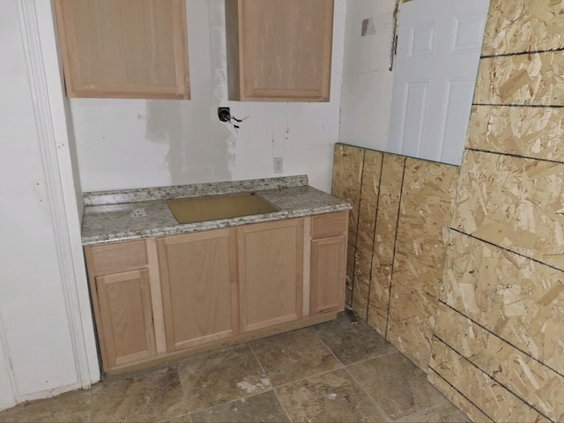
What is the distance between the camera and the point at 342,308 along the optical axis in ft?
8.79

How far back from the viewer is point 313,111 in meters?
2.75

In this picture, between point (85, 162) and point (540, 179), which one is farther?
point (85, 162)

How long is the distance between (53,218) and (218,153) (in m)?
1.07

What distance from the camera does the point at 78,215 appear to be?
1.86 meters

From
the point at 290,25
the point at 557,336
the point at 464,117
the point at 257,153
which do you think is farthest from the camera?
the point at 257,153

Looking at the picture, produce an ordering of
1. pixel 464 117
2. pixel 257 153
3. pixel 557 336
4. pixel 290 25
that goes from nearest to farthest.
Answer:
pixel 557 336
pixel 464 117
pixel 290 25
pixel 257 153

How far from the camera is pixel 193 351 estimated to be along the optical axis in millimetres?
2309

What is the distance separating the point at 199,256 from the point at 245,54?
1127 millimetres

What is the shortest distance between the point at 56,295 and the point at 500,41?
7.56 feet

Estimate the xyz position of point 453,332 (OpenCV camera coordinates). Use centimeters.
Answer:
(88, 62, 199)

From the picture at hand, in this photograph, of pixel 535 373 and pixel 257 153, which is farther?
pixel 257 153

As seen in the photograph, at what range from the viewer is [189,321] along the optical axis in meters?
2.20

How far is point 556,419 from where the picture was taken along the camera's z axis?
5.08ft

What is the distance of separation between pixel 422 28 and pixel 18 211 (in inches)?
84.8

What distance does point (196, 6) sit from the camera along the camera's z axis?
2.25 metres

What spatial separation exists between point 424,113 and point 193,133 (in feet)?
4.47

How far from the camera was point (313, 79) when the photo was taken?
7.63ft

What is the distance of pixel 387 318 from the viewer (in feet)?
8.17

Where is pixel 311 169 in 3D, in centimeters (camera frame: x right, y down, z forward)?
(22, -31, 287)

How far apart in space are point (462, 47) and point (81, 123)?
201 cm

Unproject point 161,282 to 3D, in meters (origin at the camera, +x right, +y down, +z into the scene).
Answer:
(-0.64, 0.37, 2.06)

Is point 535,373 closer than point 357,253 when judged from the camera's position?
Yes
